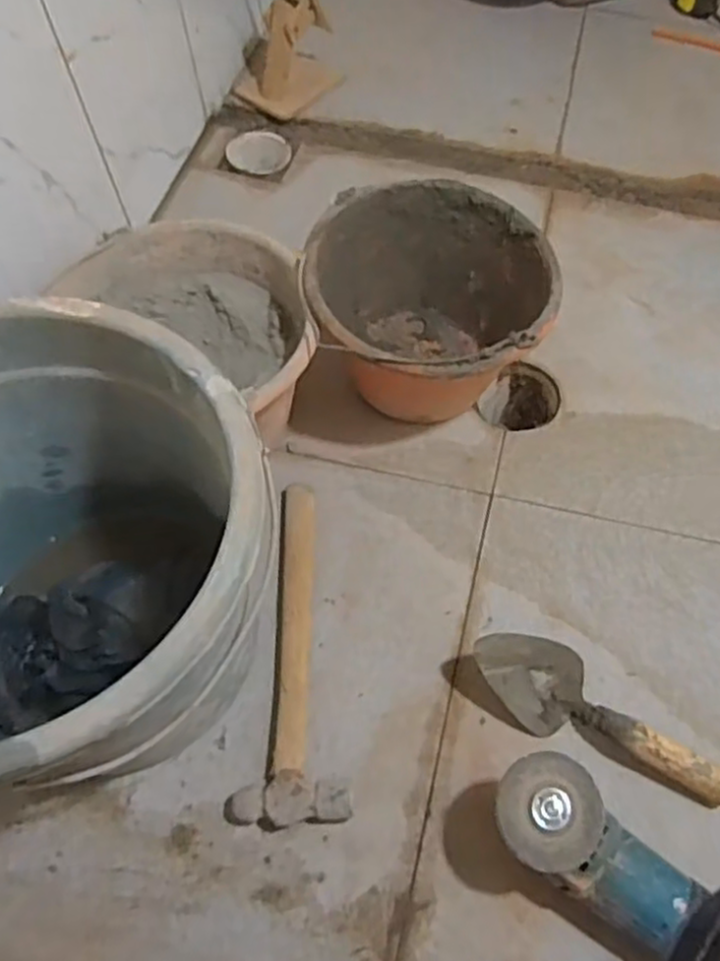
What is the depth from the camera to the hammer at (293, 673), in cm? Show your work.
Opposite edges: (286, 486), (323, 824)
Physical span across the line of sight ≈ 31.4 cm
Span in pixels = √((323 − 286)² + (824 − 486)²) = 340 px
Focal length ≈ 730 px
Depth = focal length × physical span / span in pixels = 730 × 31.4 / 340 = 67.4 cm
